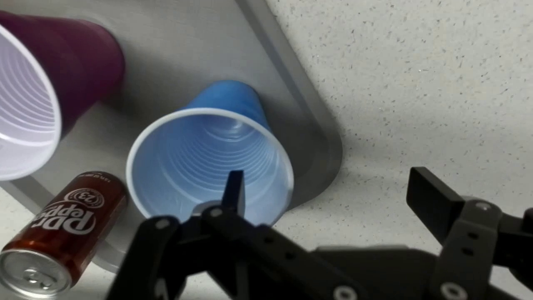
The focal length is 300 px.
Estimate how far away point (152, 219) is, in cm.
10.8
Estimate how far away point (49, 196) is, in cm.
31.4
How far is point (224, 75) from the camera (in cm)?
26.2
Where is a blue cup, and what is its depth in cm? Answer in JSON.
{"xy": [210, 140], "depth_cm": 26.2}
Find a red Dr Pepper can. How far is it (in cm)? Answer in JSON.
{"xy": [47, 255], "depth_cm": 21.6}
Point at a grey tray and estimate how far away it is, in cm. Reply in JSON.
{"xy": [197, 42], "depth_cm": 25.0}
